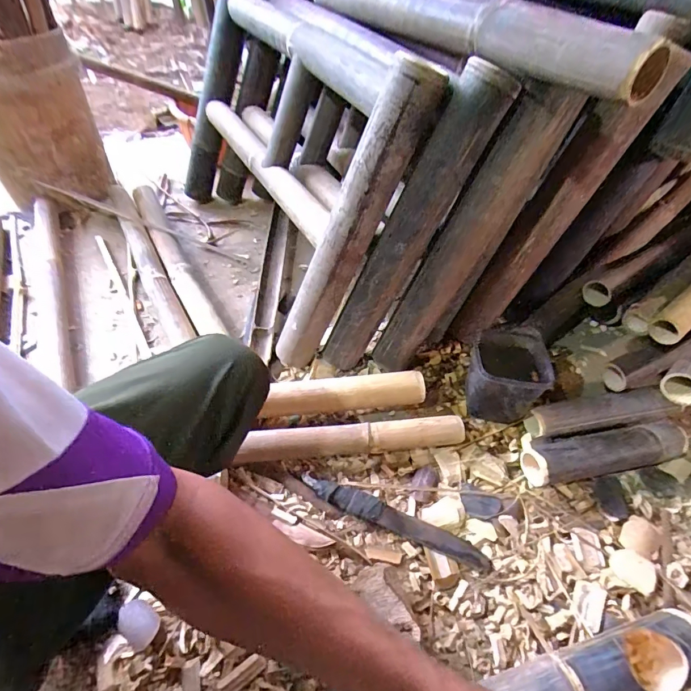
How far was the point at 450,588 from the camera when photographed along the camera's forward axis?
54.9cm

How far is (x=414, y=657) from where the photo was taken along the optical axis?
0.273 m

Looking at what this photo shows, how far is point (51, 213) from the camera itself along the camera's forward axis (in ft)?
3.262

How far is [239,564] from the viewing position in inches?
10.65

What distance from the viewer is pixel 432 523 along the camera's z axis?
1.959 ft

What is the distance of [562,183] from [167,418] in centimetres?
61.9

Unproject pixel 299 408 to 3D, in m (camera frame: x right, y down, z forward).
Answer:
(-0.075, 0.102, 0.672)

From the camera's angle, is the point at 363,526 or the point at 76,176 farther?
the point at 76,176

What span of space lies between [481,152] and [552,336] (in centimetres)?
45.9

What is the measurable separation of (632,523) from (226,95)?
4.527ft

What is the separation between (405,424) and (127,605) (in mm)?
439

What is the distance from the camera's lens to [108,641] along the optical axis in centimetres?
49.5

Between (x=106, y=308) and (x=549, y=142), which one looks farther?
(x=106, y=308)

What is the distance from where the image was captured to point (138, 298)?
2.824 feet

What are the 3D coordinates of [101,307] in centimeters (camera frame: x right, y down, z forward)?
(-50.5, -7.8, 85.8)

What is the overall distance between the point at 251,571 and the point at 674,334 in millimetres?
682

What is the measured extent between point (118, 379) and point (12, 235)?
836mm

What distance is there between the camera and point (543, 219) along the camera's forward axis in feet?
2.105

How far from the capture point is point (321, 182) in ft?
2.483

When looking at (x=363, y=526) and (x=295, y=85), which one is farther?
(x=295, y=85)

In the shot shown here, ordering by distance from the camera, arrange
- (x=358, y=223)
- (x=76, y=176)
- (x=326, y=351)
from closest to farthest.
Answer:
(x=358, y=223), (x=326, y=351), (x=76, y=176)

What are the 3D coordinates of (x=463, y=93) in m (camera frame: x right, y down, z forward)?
(0.145, -0.312, 0.511)

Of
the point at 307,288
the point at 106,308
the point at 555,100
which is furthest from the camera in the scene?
the point at 106,308
